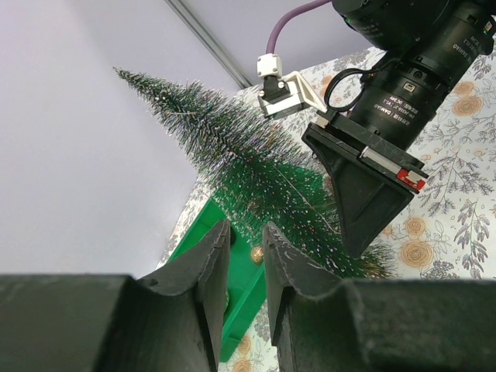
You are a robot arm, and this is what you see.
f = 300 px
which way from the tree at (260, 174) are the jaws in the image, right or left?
left

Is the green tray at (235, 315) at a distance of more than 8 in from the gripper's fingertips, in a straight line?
yep

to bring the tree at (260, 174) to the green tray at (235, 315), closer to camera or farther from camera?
farther

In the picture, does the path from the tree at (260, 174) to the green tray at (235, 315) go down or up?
down

